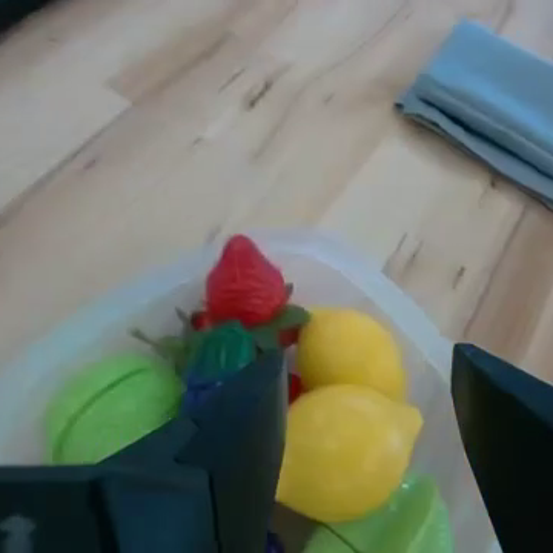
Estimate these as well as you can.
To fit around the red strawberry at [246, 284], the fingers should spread 32 millimetres.
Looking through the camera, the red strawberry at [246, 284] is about 189 millimetres away.
